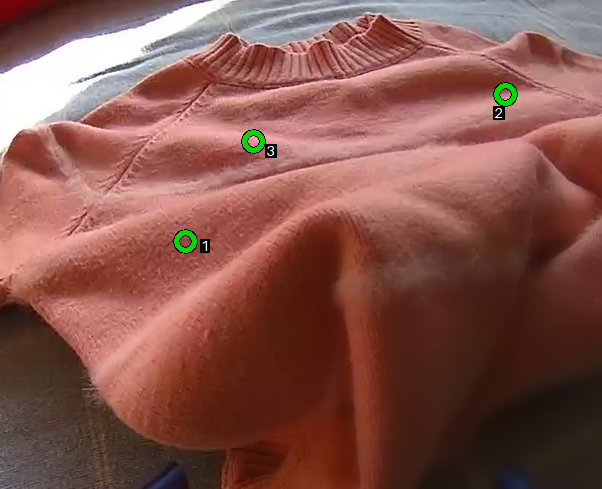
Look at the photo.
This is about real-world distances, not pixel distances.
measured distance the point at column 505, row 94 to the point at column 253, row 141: 7.7 inches
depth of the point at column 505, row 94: 15.0 inches
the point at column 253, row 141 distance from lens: 13.2 inches
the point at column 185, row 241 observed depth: 9.1 inches
